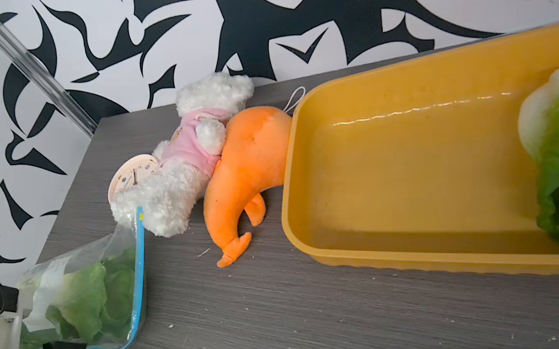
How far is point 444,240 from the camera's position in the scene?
428 millimetres

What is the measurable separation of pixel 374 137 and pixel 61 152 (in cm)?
71.0

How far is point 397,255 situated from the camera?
367mm

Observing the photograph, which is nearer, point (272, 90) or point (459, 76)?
point (459, 76)

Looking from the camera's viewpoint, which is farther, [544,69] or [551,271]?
[544,69]

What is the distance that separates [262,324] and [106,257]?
0.792 ft

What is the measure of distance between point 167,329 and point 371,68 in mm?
499

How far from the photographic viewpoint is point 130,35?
2.052 ft

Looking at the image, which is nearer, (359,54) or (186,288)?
(186,288)

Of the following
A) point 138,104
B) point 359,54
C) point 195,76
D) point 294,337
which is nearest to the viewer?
point 294,337

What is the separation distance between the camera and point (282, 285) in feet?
1.469

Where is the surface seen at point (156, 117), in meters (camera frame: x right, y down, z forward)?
(-0.282, -0.122, 0.736)

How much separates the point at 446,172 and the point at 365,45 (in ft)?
0.786

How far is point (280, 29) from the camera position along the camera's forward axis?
59.7 centimetres

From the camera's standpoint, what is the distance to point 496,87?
0.495 m

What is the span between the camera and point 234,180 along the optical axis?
1.565 ft

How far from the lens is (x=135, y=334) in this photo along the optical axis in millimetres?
417

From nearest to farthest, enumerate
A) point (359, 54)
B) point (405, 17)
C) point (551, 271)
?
1. point (551, 271)
2. point (405, 17)
3. point (359, 54)

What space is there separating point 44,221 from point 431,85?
2.618ft

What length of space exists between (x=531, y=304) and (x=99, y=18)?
0.726 m

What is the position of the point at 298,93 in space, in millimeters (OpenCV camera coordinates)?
(24, -129, 635)

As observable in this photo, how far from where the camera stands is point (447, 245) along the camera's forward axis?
1.391ft

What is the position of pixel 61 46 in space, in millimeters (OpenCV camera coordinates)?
(-470, -265, 657)
